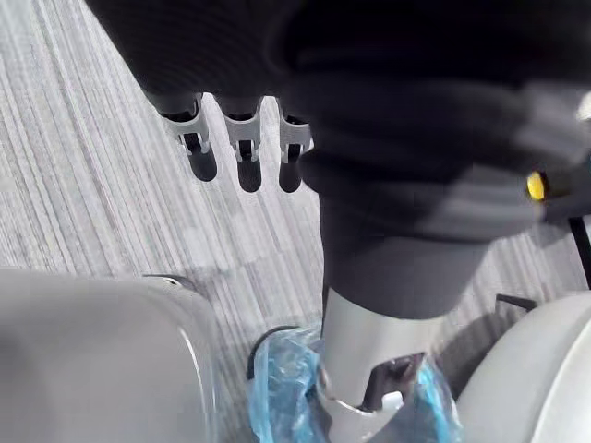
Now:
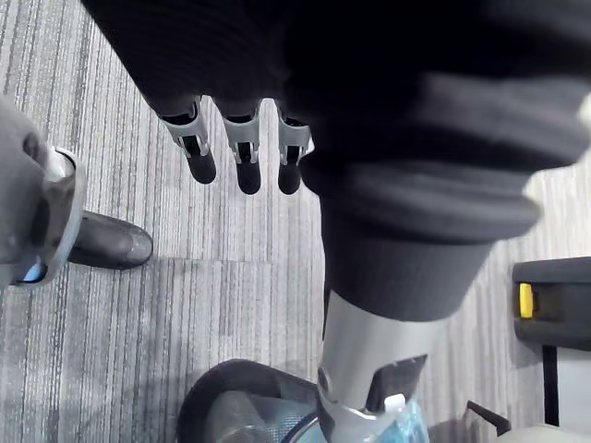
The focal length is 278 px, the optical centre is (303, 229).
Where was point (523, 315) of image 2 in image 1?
[535, 199]
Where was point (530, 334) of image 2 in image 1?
[549, 213]
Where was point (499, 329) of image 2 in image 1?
hidden
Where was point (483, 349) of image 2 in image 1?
[499, 246]
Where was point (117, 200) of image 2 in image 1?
[159, 255]
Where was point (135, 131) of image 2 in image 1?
[147, 202]
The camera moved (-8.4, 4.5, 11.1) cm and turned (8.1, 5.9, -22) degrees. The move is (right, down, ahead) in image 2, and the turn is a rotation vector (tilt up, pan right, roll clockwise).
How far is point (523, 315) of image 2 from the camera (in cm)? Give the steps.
Match in image 1: (535, 199)
Lens distortion: small
Without the rotation = (535, 199) rotated by (-8.1, -5.9, 22) degrees = (481, 317)
Parallax in x = 481 - 523 = -42 px
Pixels from centre = 481 - 303 = 178 px
Depth = (focal length * move right - pixels from centre * move ahead) / parallax = (278 * (-8.4) - 178 * 11.1) / (-42) = (-2335.2 - 1975.8) / (-42) = -4311 / (-42) = 102.6 cm
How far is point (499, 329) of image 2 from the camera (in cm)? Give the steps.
Match in image 1: hidden, so can't triangulate
Depth by eye ≈ 92.6 cm
